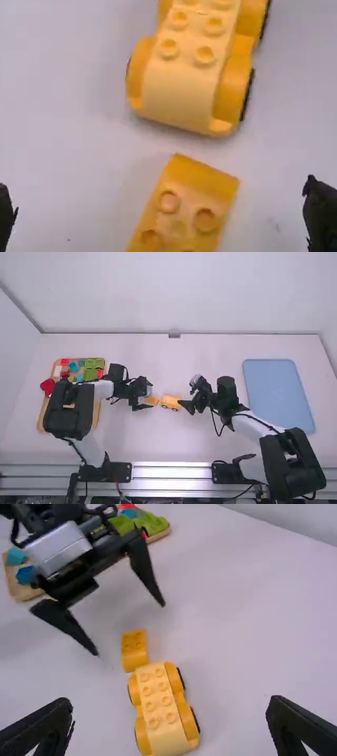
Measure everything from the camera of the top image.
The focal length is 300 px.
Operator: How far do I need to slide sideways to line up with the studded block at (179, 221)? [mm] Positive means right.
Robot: +9
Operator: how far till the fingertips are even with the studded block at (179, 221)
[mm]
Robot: 15
